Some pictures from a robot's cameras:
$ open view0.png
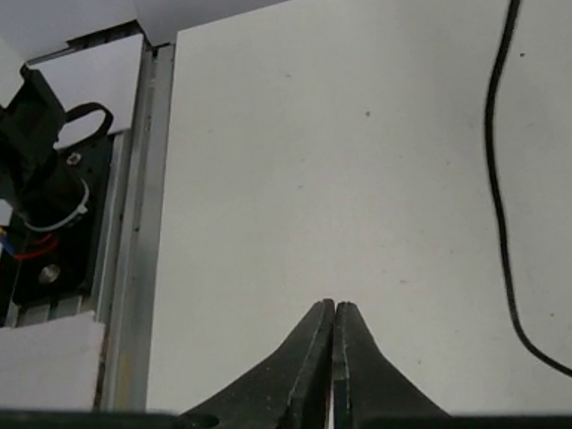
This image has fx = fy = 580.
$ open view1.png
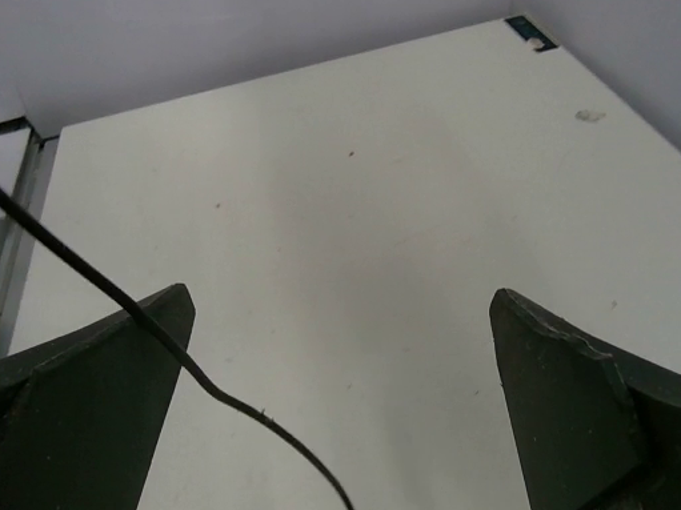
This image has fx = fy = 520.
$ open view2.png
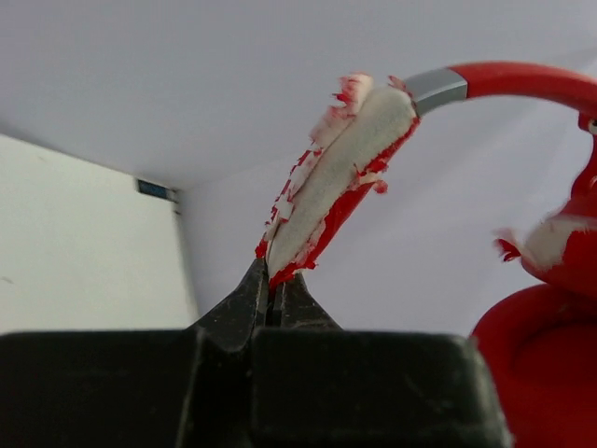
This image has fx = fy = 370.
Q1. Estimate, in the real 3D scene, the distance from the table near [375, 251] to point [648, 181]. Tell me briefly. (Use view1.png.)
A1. Close to 290 millimeters.

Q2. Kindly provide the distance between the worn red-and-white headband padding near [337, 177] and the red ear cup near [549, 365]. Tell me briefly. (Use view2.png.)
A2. 118 millimeters or so.

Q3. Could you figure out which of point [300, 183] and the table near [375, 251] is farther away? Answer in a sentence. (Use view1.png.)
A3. Point [300, 183] is deeper.

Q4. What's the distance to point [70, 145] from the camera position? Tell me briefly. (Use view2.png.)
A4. Looks like 614 millimeters.

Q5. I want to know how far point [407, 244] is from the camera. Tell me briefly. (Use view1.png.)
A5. 512 millimeters from the camera.

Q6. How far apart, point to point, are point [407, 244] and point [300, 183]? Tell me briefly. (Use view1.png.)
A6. Around 156 millimeters.

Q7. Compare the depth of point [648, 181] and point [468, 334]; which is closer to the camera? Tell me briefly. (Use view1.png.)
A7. Point [468, 334].

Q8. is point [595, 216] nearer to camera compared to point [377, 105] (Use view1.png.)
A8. Yep

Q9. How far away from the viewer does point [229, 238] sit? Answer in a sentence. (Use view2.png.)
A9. The depth is 905 millimeters.

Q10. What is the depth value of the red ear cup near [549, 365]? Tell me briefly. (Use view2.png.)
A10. 143 millimeters or so.

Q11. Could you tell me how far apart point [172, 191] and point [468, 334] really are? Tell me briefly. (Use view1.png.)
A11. Looks like 383 millimeters.

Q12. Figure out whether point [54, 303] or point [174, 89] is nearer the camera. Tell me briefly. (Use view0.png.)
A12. Point [54, 303].

